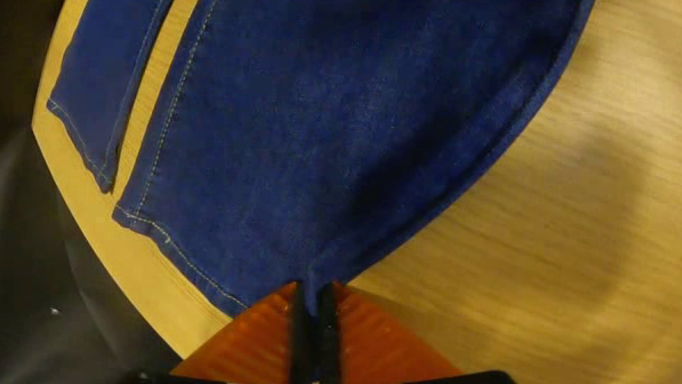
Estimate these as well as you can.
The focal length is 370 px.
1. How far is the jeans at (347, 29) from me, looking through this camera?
129 millimetres
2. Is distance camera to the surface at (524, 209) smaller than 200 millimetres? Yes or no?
yes
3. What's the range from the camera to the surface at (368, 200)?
137 millimetres
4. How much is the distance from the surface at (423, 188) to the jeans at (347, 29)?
75 millimetres
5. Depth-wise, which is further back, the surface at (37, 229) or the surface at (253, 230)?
the surface at (37, 229)
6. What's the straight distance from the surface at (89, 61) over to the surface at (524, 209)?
370 millimetres
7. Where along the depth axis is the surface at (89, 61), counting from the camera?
269 millimetres
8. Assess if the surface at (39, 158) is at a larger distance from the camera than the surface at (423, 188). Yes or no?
yes
